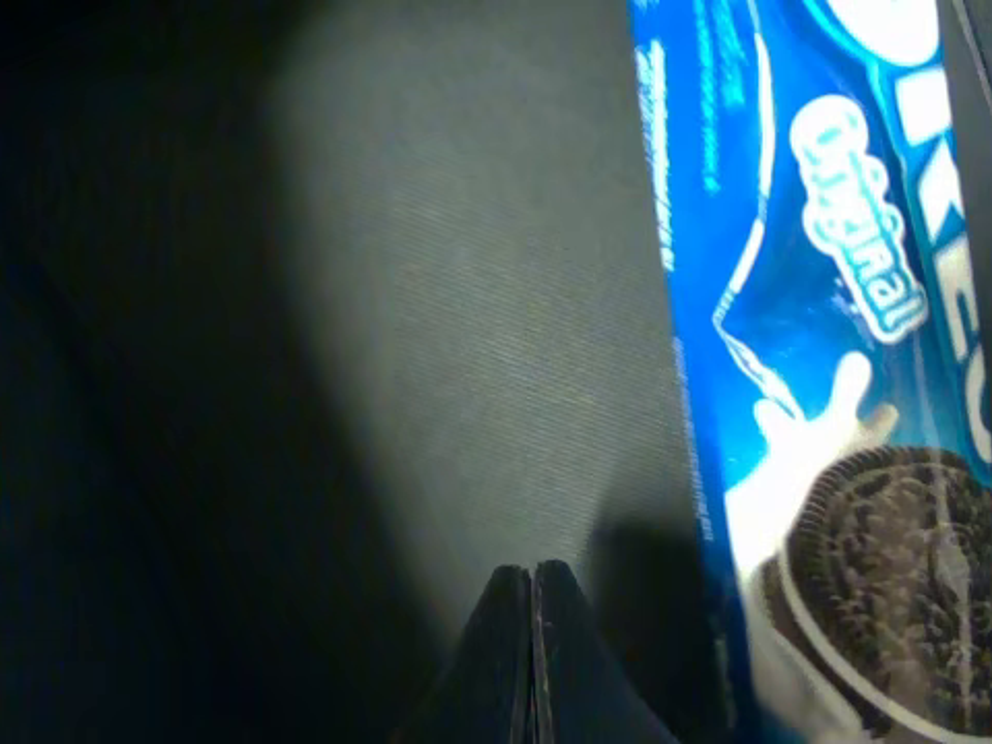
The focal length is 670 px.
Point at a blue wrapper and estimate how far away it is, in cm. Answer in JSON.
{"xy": [790, 85], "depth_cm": 8.7}
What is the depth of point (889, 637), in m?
0.09
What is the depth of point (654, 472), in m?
0.13
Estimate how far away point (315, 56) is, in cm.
11.8
